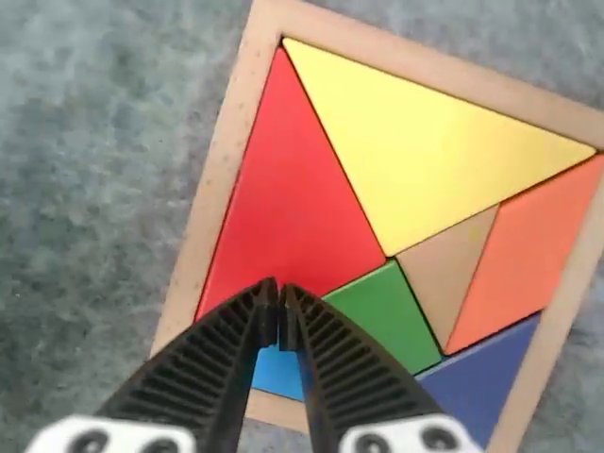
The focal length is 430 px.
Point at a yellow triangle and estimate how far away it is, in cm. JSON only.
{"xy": [425, 152], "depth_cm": 12.8}
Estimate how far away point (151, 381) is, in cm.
8.8
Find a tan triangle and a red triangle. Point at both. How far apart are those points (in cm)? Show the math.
Tan triangle: at (448, 269), depth ≈ 13.2 cm
Red triangle: at (293, 209), depth ≈ 13.0 cm
Gap across the image ≈ 5.1 cm
Depth gap = 13.2 - 13.0 = 0.2 cm
Distance = √(gap across the image² + depth gap²) = √(5.1² + 0.2²) = 5.1 cm
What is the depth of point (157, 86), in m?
0.13
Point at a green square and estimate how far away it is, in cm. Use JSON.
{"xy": [382, 316], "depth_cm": 13.4}
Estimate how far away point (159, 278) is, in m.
0.14
